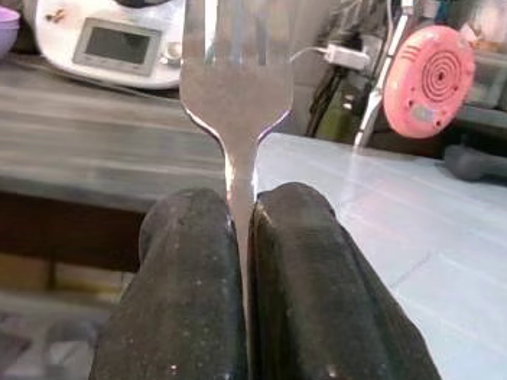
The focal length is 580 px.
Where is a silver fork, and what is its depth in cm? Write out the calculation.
Location: (236, 94)
Edge pixels: (182, 104), (291, 104)
Apparent size = 291 - 182 = 109 px
Real size: about 2.2 cm
Depth = focal length * real size / apparent size = 580 * 2.2 / 109 = 11.7 cm
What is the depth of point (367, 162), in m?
0.768
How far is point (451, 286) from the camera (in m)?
0.442
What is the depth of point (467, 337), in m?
0.371
